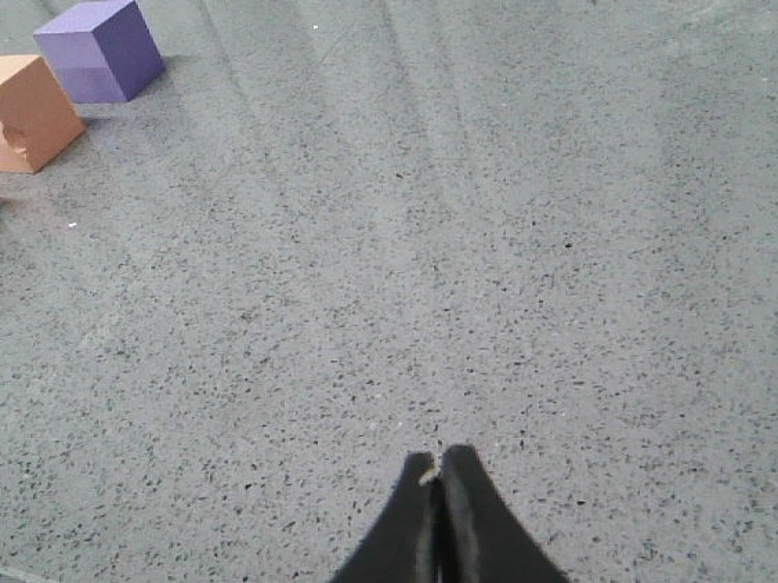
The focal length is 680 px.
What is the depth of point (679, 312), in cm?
30.3
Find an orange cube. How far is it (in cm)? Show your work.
Position in the image: (33, 109)
Opposite edges: (42, 58), (42, 167)
Span in pixels = 167 - 58 = 109 px
Real span: about 7.7 cm
Depth = focal length * real span / span in pixels = 680 * 7.7 / 109 = 48.0 cm
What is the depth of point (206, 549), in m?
0.258
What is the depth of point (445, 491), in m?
0.096
